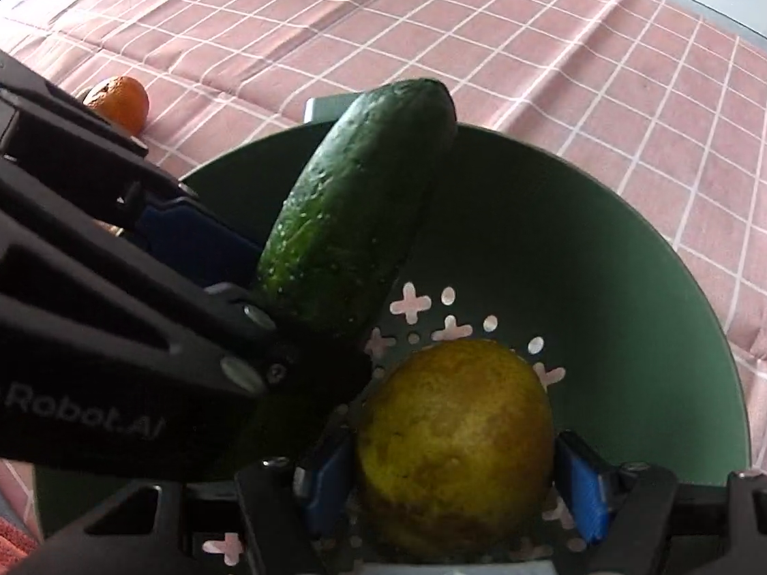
A scanner reads this picture one horizontal line at a time, beginning with the bottom line. Which of the yellow-green fruit at x=455, y=436 or the cucumber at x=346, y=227 does it reach first?
=> The yellow-green fruit
Treating the picture as a map oriented with south at the top, which is further south: the yellow-green fruit at x=455, y=436 or the cucumber?
=> The cucumber
